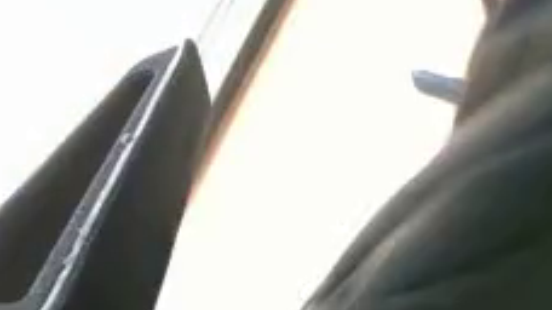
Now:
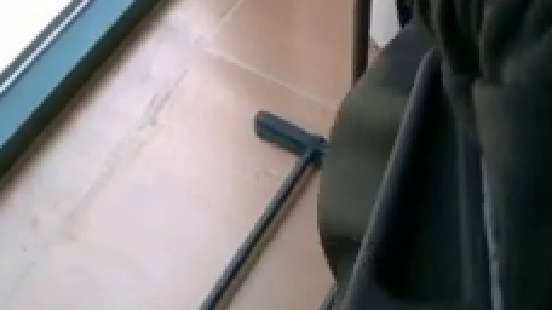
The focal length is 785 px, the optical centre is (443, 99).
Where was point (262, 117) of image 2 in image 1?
[418, 74]
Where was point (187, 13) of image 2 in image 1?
out of view
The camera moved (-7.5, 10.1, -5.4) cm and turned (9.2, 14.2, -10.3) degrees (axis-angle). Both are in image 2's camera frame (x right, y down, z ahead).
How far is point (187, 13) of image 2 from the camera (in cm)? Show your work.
Match in image 1: out of view, so can't triangulate
Depth by eye: about 154.4 cm
